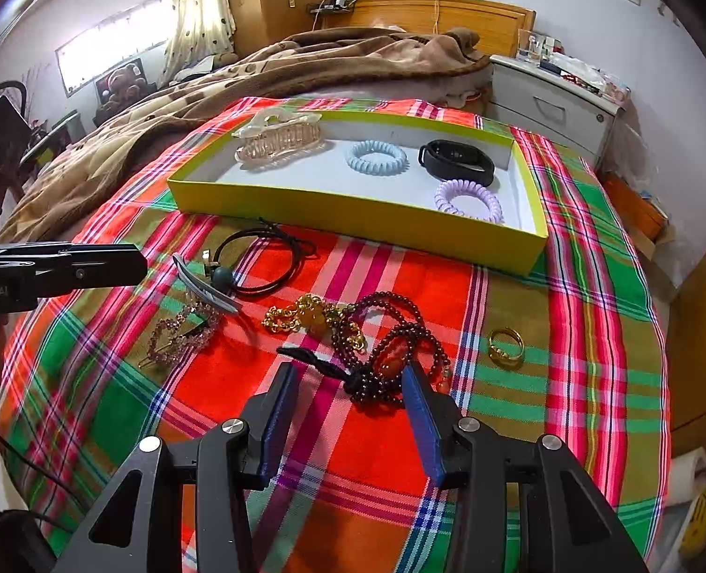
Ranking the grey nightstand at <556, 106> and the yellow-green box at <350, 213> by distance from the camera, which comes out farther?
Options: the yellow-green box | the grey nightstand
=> the grey nightstand
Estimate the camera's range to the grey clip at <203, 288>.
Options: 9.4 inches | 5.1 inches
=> 5.1 inches
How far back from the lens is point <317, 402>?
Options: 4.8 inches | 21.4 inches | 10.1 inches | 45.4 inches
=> 4.8 inches
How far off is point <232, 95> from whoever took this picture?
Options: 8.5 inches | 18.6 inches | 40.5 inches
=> 18.6 inches
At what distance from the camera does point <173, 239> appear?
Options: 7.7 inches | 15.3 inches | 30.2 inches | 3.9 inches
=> 7.7 inches
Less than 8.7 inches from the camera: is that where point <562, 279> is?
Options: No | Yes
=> Yes
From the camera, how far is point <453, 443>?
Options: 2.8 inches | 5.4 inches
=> 2.8 inches
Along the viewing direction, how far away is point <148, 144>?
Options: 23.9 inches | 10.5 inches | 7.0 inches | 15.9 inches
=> 15.9 inches
